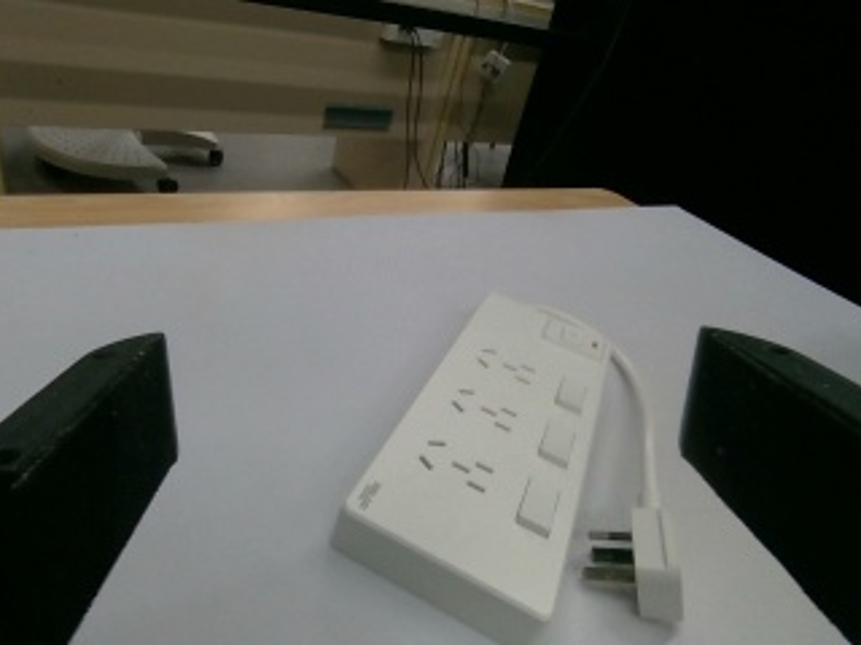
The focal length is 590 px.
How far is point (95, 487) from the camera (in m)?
0.075
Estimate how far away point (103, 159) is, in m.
1.612
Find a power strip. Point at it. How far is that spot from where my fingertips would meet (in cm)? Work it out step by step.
Where the fingertips would meet: pixel (416, 361), depth ≈ 11.4 cm
Power strip: pixel (458, 509), depth ≈ 23.3 cm
Forward = object depth - fingertip depth = 23.3 - 11.4 = 11.9 cm
Right of the fingertips ≈ 2.7 cm
Down from the fingertips ≈ 6.7 cm
Straight-line distance = √(forward² + right² + down²) = √(11.9² + 2.7² + 6.7²) = 13.9 cm
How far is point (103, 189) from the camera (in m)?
1.658
